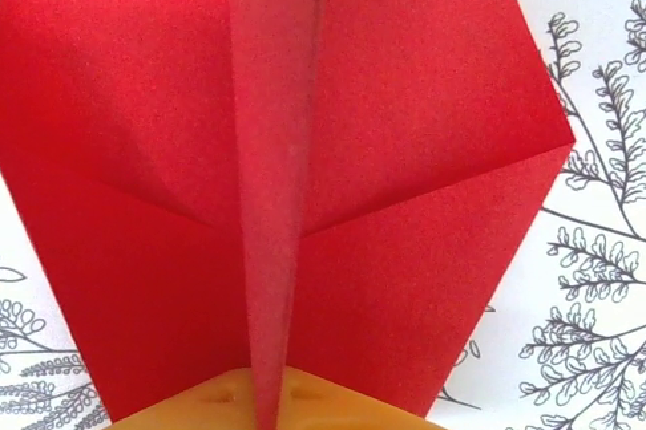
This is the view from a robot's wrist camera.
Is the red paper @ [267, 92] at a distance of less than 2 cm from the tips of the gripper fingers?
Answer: no
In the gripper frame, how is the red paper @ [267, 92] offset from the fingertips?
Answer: 0.1 cm right / 5.1 cm up / 1.4 cm forward
